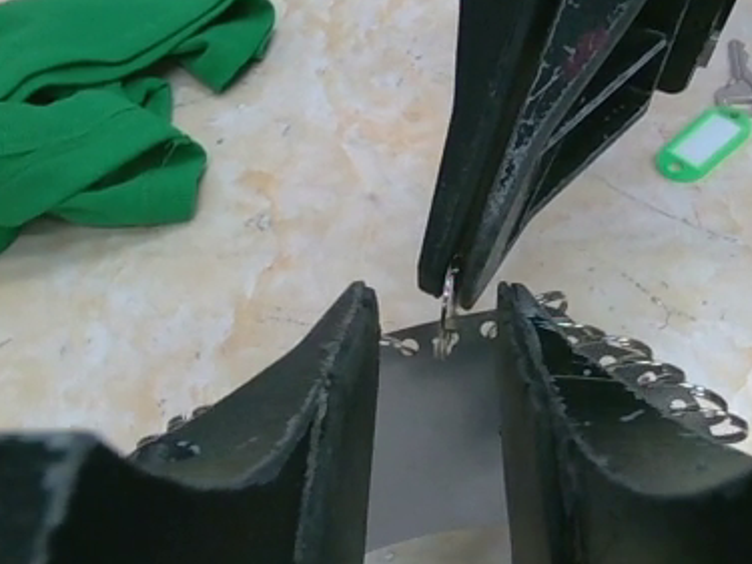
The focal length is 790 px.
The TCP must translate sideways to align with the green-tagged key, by eleven centimetres to the right.
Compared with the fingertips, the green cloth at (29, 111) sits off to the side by eighteen centimetres to the left.
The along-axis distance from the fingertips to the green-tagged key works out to fifteen centimetres.
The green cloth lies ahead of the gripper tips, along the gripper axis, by sixteen centimetres.
